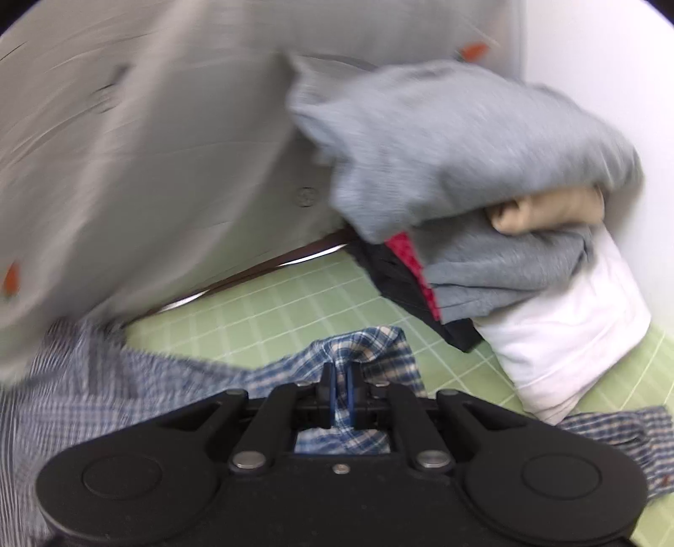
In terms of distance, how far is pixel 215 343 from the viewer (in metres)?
0.33

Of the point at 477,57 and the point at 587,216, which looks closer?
the point at 587,216

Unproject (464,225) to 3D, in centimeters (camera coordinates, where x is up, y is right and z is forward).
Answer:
(4.9, 8.7, 21.3)

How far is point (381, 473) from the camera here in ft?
0.17

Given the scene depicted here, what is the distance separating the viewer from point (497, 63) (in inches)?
12.19

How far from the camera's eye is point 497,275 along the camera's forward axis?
20.8 cm

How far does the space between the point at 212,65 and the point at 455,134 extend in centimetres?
23.4

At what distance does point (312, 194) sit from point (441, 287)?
8.22 inches

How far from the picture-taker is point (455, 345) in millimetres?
293

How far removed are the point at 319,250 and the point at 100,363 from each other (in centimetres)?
32.3

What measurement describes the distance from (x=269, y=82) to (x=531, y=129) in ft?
0.81

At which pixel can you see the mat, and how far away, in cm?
(286, 307), 36.6 cm

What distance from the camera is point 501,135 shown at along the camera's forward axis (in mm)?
181

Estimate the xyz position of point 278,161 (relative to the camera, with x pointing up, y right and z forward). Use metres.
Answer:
(0.144, -0.073, 0.316)

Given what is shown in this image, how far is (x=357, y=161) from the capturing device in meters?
0.18

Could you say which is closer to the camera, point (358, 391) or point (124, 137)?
point (358, 391)

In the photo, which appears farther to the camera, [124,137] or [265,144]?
[265,144]

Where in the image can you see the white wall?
(611, 63)

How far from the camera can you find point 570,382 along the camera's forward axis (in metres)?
0.19
